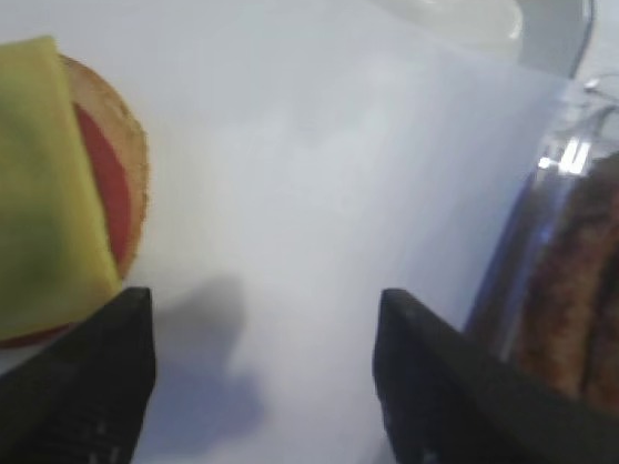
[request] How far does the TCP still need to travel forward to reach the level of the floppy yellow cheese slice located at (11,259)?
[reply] about 3.6 cm
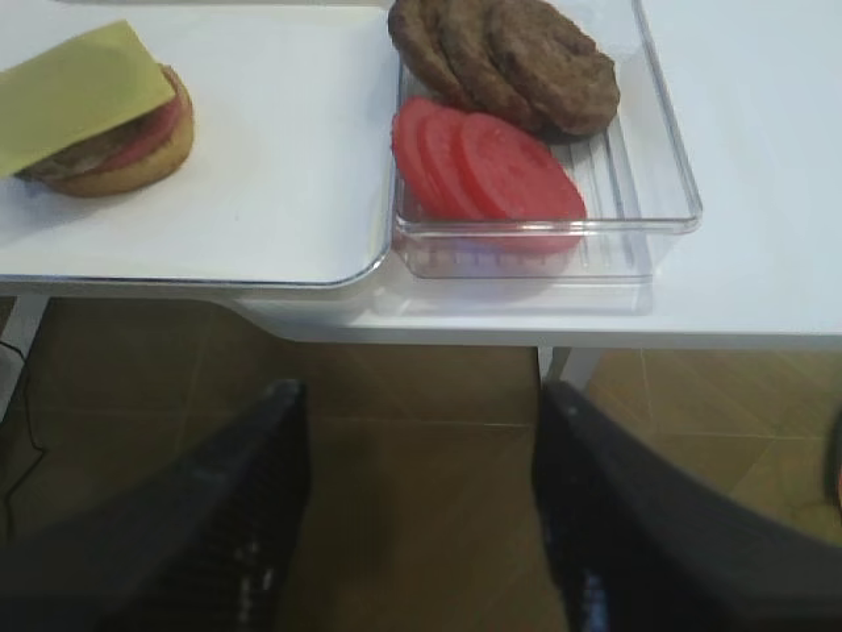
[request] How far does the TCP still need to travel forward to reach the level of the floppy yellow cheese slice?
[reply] about 25.2 cm
